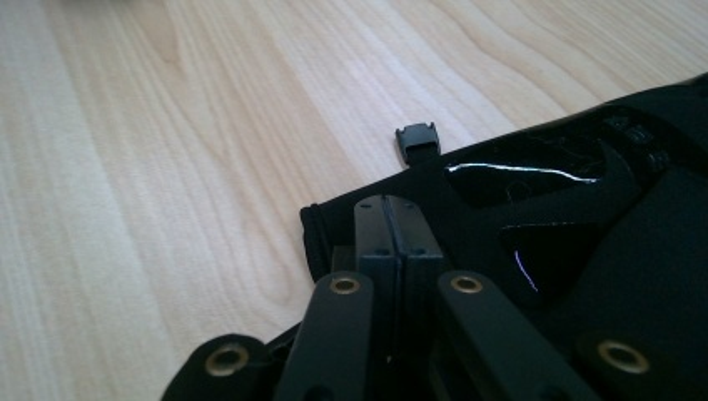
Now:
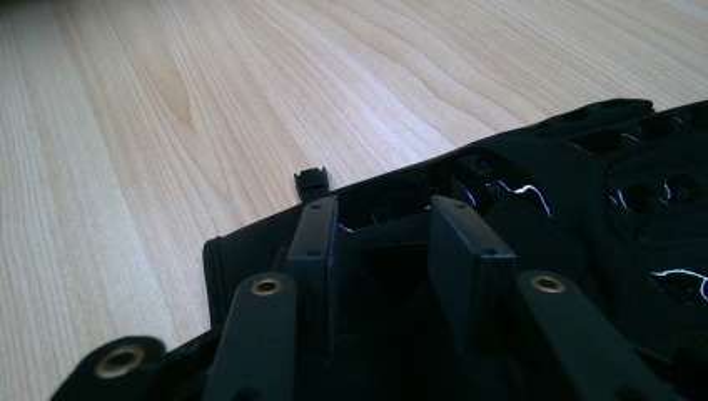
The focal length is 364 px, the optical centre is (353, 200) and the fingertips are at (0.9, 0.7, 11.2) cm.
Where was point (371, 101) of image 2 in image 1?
[399, 49]
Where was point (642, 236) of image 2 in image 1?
out of view
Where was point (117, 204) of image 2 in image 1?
[90, 164]
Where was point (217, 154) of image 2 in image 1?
[212, 107]
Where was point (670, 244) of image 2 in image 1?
out of view
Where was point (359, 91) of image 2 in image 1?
[385, 36]
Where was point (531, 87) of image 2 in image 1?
[594, 43]
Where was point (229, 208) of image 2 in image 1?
[227, 174]
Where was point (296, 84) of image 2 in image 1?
[308, 24]
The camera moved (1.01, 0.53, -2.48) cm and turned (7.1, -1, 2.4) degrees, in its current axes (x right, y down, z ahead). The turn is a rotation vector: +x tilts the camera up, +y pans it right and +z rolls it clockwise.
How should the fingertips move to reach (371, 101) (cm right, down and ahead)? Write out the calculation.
Same point in image 1: (399, 49)
Lens distortion: small
Without the rotation = (399, 49) rotated by (-7.1, 1, -2.4) degrees = (398, 97)
Parallax in x = 398 - 371 = 27 px
Pixels from centre = 398 - 353 = 45 px
Depth = (focal length * move right - pixels from centre * move ahead) / parallax = (364 * 1.01 - 45 * (-2.48)) / 27 = (367.64 - (-111.6)) / 27 = 479.24 / 27 = 17.7 cm
Right of the camera = (x - centre x) * depth / focal length = (371 - 353) * 17.7 / 364 = 0.9 cm
Down from the camera = (y - centre y) * depth / focal length = (101 - 200) * 17.7 / 364 = -4.8 cm
Offset = (right, down, depth) - fingertips = (0.9, -4.8, 17.7) - (0.9, 0.7, 11.2) = (0.0, -5.5, 6.5) cm
Would closing now pinch that exact spot? no
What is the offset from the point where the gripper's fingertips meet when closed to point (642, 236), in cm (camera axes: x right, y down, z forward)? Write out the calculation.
Same point in image 1: out of view, so can't triangulate
Estimated depth ~ 12.1 cm
Right of the camera = (x - centre x) * depth / focal length = (642 - 353) * 12.1 / 364 = 9.6 cm
Down from the camera = (y - centre y) * depth / focal length = (236 - 200) * 12.1 / 364 = 1.2 cm
Offset = (right, down, depth) - fingertips = (9.6, 1.2, 12.1) - (0.9, 0.7, 11.2) = (8.7, 0.5, 0.9) cm
Would closing now pinch that exact spot? no
